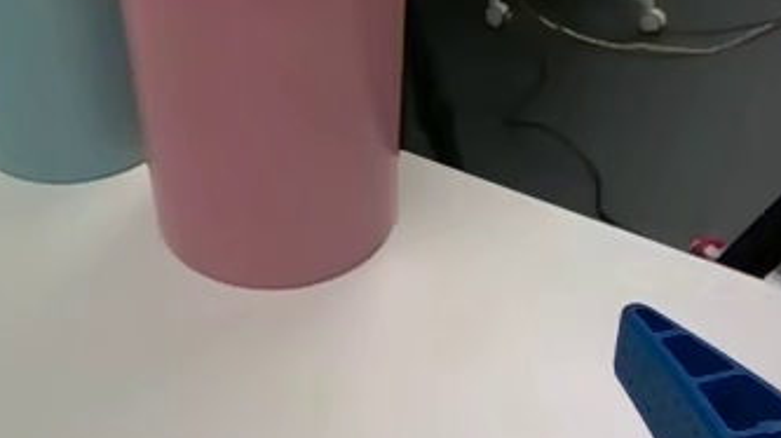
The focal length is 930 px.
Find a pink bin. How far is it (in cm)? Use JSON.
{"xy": [263, 10], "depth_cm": 42.5}
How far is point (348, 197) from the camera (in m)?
0.502
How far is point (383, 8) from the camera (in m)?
0.461
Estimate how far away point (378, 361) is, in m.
0.475
